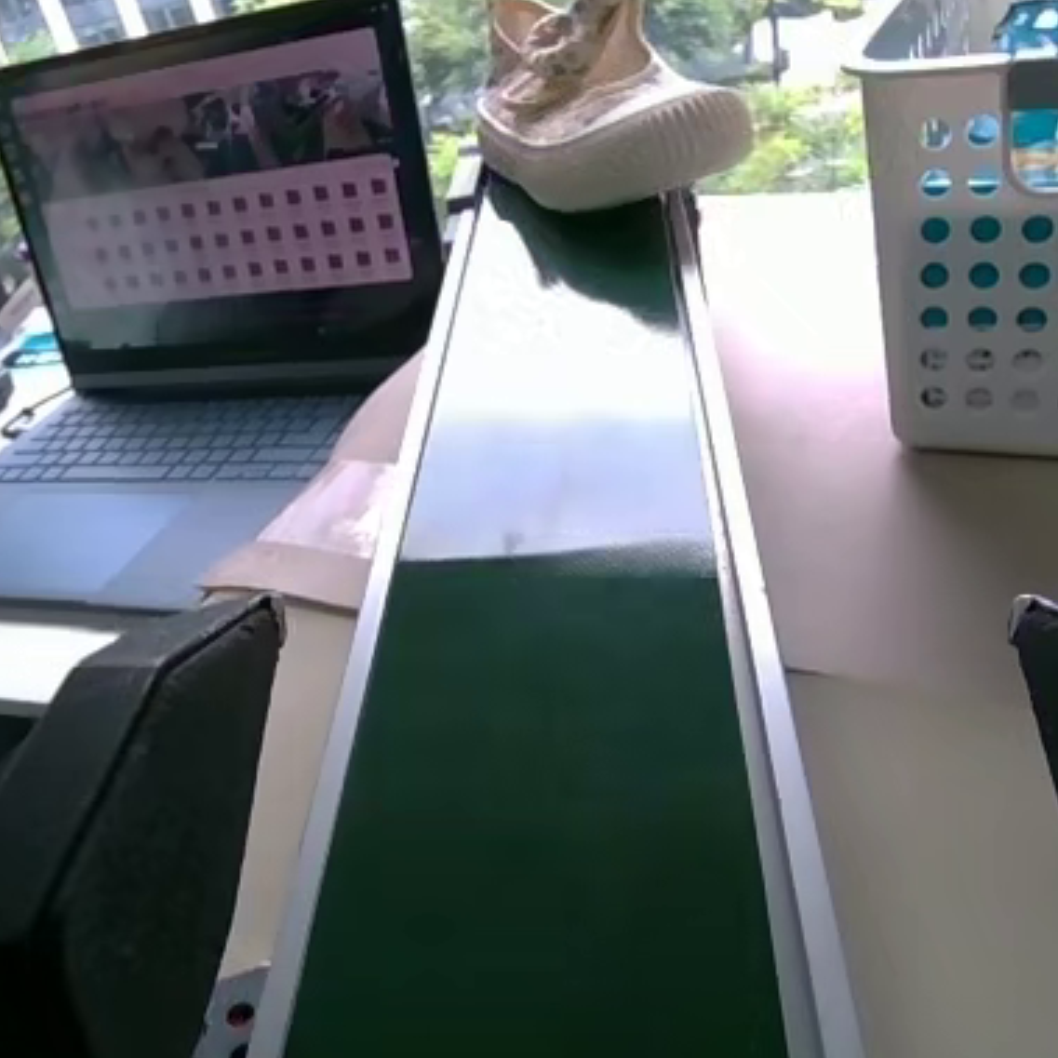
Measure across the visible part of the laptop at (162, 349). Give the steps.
Actual size ≈ 32.8 cm
Opposite edges: (92, 606), (256, 14)
Size in pixels = sqrt((256 - 92)^2 + (606 - 14)^2) = 614 px
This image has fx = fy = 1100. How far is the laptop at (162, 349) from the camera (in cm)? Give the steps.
Depth = focal length * actual size / size in pixels = 1100 * 32.8 / 614 = 58.8 cm
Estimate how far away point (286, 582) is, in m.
0.38
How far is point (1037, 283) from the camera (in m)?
0.33
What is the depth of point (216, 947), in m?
0.08
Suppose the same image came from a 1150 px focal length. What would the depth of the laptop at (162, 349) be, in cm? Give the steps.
Depth = focal length * actual size / size in pixels = 1150 * 32.8 / 614 = 61.4 cm
